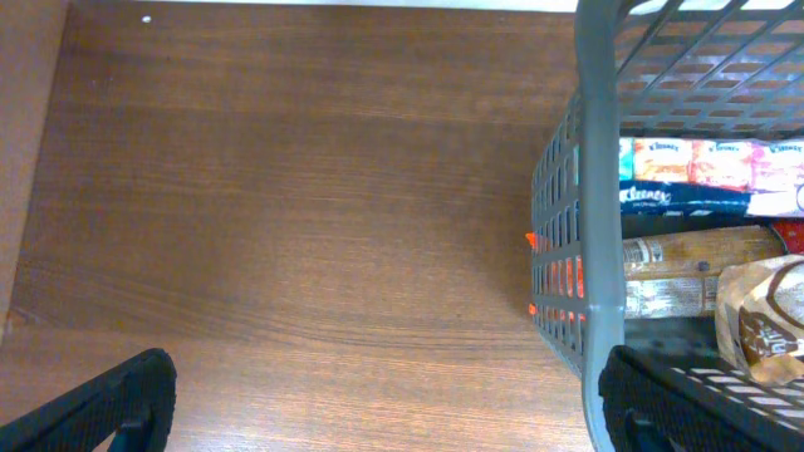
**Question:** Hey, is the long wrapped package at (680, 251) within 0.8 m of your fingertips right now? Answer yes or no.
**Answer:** yes

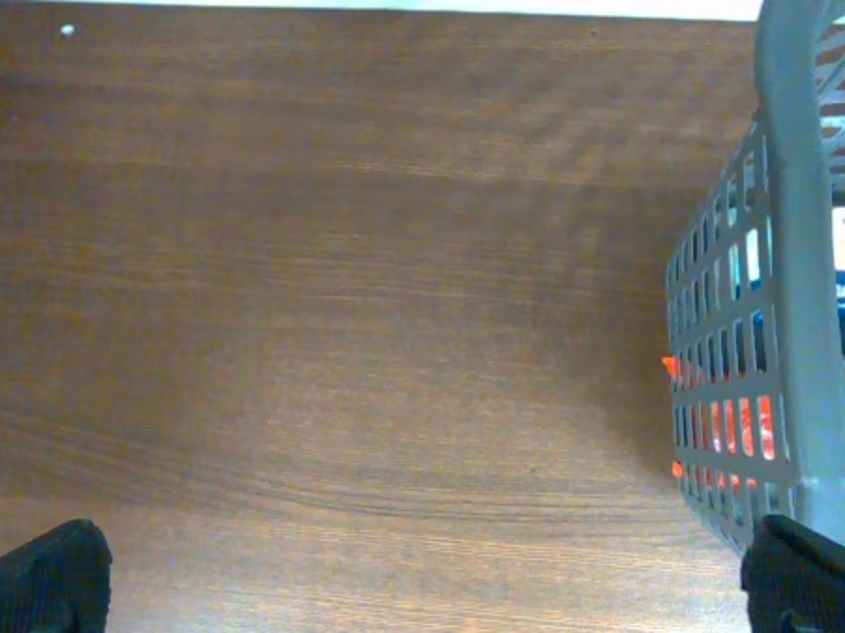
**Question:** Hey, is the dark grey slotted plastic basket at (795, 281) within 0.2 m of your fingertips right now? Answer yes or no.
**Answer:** yes

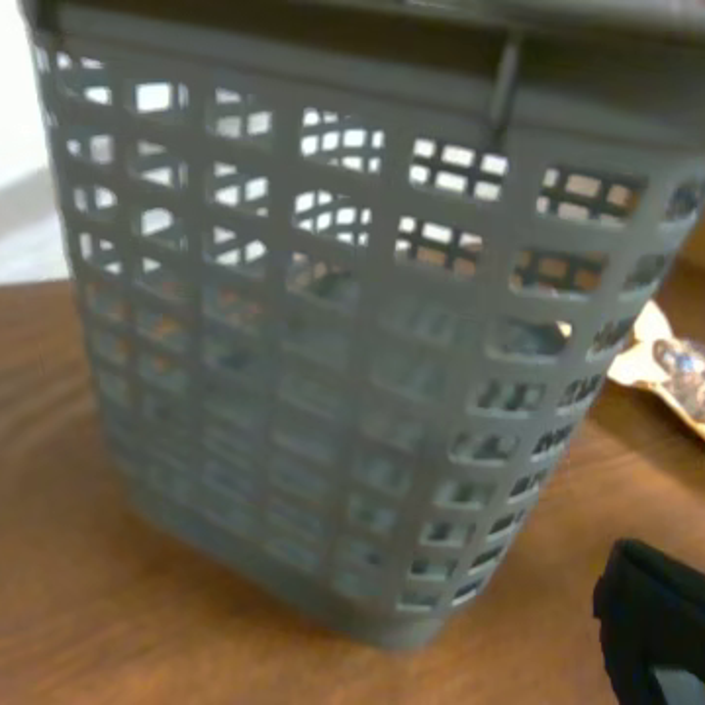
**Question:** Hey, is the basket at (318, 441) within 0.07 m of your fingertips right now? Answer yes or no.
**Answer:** no

